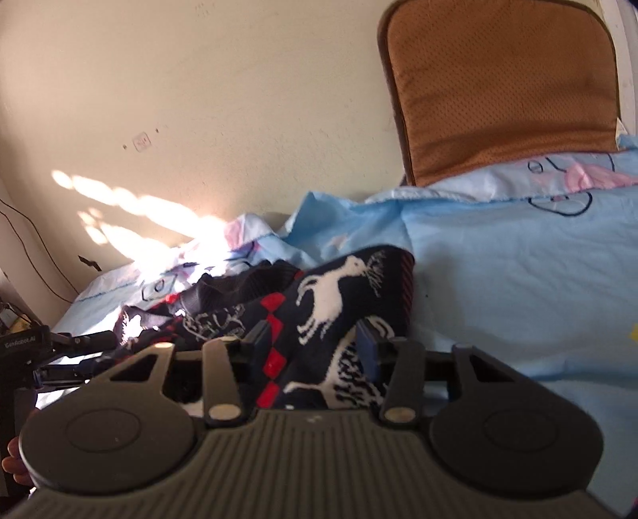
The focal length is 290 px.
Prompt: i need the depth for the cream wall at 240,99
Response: 33.9 centimeters.

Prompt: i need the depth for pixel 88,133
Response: 38.2 centimeters.

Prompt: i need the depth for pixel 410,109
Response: 30.0 centimeters.

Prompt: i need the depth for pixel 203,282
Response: 34.2 centimeters.

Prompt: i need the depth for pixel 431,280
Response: 23.4 centimeters.

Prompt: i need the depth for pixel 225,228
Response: 42.8 centimeters.

